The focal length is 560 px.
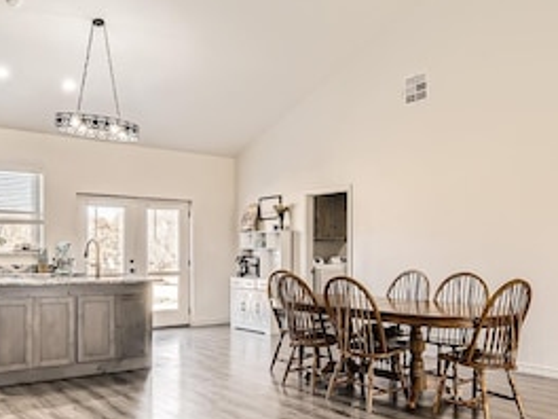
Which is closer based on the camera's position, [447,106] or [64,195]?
[447,106]

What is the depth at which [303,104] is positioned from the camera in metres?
8.19

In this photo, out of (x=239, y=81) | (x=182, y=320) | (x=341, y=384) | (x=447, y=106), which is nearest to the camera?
(x=341, y=384)

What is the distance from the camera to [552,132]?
5327mm

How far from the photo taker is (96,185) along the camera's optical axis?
8.17 meters

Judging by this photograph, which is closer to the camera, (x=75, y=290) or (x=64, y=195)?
(x=75, y=290)

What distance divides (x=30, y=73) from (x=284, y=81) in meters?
3.13

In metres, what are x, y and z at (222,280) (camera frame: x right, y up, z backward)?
(-0.95, -1.21, -9.36)

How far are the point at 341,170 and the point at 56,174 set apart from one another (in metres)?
3.97

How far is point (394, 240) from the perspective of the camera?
6692 millimetres

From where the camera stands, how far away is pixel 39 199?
7.71 meters

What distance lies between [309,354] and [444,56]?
363 cm

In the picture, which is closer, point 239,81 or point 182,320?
point 239,81

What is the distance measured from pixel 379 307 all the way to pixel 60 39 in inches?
172

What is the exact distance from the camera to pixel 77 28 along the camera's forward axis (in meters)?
5.92

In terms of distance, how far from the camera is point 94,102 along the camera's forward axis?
7302 millimetres

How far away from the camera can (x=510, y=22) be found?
224 inches

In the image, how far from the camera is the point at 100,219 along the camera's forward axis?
326 inches

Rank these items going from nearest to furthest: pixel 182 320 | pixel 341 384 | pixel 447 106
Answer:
pixel 341 384 → pixel 447 106 → pixel 182 320

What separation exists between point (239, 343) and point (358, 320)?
3196 mm

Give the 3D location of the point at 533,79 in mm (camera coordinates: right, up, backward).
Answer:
(2472, 1249, -5489)

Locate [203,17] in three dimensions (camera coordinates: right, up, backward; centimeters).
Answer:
(-80, 201, -603)

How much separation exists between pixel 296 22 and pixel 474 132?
7.61 feet
